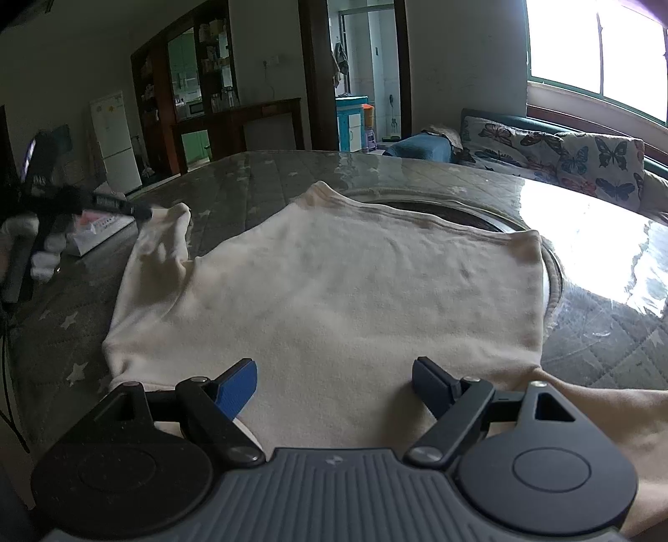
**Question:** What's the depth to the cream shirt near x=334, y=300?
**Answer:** 22.5 cm

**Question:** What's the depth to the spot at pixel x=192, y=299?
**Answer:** 22.5 cm

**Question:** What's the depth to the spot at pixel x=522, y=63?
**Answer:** 124.6 cm

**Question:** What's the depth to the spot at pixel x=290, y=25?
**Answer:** 183.1 cm

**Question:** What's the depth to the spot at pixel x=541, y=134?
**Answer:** 126.4 cm

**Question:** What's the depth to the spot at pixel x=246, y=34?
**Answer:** 203.4 cm

